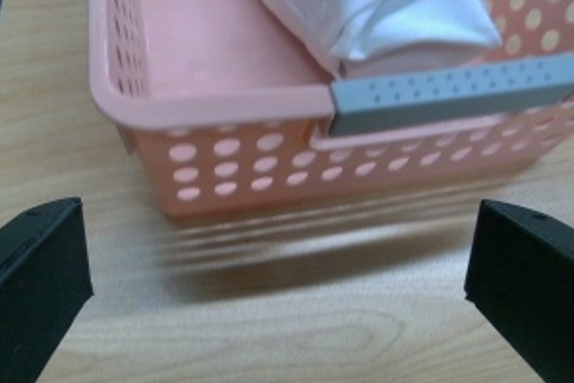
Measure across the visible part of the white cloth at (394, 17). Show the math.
True size: about 10.3 cm
Edge pixels: (277, 17), (487, 17)
Apparent size = 487 - 277 = 210 px
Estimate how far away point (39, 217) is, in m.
0.082
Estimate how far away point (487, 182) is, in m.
0.202
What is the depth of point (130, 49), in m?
0.178
